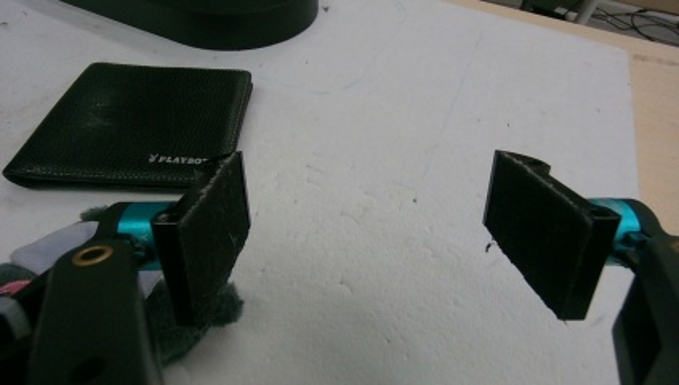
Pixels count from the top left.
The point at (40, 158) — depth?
The depth is 18.4 cm.
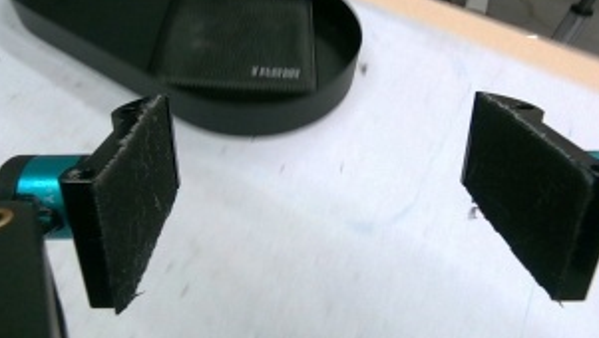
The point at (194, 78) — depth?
The depth is 28.0 cm.
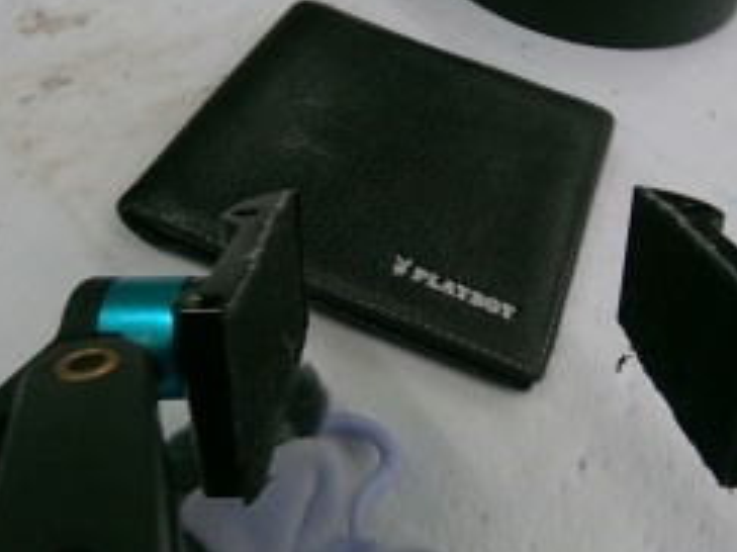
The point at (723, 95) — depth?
The depth is 23.6 cm.
